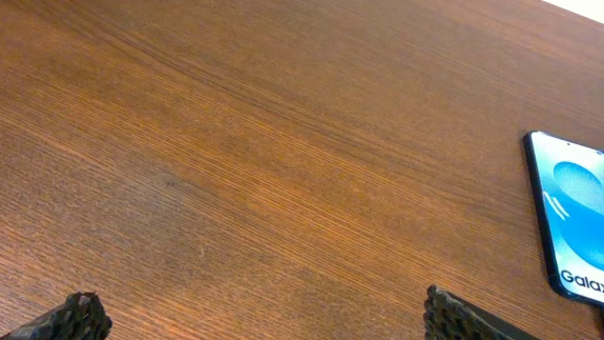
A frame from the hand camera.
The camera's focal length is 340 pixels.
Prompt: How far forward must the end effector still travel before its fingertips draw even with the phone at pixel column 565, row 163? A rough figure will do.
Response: 0.20 meters

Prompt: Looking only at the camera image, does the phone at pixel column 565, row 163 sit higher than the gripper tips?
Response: Yes

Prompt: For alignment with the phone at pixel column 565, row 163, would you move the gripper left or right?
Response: Right

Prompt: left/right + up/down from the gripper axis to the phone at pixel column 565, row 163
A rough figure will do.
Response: 0.26 meters to the right, 0.04 meters down

